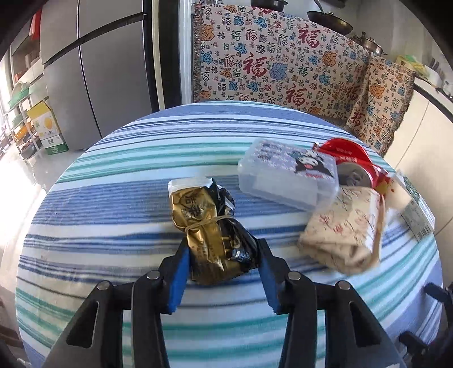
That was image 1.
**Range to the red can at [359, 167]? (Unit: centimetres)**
13.9

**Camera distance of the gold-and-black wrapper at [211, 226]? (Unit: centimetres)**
11.4

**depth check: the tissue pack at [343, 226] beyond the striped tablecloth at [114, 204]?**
no

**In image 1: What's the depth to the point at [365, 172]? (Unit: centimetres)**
13.6

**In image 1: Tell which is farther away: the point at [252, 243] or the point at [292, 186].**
point at [292, 186]

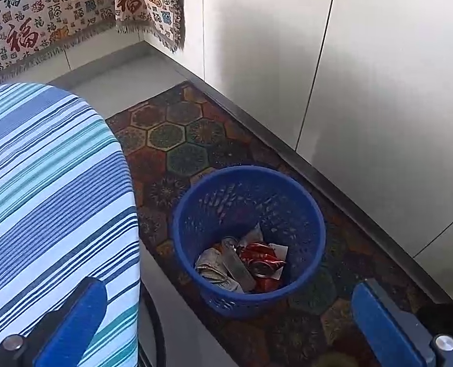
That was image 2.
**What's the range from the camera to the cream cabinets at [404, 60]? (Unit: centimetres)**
42.6

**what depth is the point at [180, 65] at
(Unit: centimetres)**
112.6

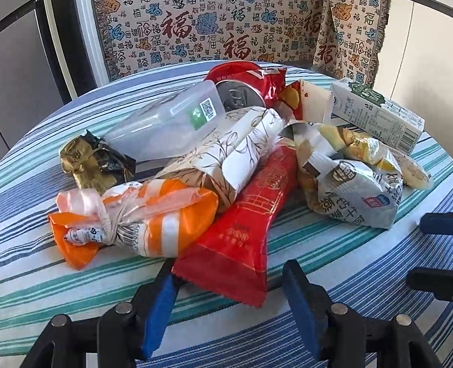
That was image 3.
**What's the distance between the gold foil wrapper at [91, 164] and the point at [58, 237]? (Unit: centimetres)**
6.8

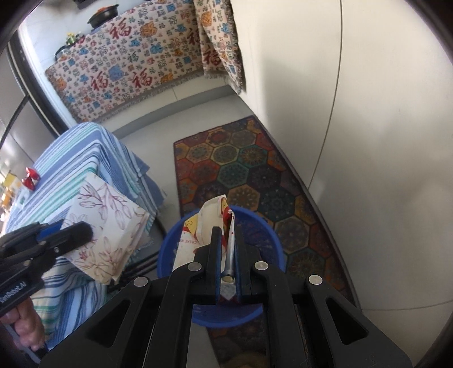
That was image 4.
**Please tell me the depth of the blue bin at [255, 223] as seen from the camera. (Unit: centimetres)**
36.2

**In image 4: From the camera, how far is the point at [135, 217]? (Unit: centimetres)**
14.2

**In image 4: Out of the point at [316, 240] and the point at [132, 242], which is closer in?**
point at [132, 242]

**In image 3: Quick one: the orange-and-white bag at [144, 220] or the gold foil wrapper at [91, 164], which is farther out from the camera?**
gold foil wrapper

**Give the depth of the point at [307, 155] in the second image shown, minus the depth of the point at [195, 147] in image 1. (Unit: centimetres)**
57.2

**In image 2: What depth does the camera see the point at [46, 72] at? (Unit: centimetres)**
99.2

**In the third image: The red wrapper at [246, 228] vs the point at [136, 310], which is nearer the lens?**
point at [136, 310]

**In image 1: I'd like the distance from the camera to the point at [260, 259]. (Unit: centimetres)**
10.0

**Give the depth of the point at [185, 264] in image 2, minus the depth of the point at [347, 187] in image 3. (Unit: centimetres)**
35.3

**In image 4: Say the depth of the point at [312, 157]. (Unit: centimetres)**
43.2

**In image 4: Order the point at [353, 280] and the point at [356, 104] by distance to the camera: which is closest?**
point at [356, 104]

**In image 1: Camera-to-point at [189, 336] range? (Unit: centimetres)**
8.7

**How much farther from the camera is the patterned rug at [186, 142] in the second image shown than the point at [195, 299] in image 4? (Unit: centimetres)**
90.2

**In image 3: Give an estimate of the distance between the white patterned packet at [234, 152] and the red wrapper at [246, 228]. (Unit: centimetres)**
4.3

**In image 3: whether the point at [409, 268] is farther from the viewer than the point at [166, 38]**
no

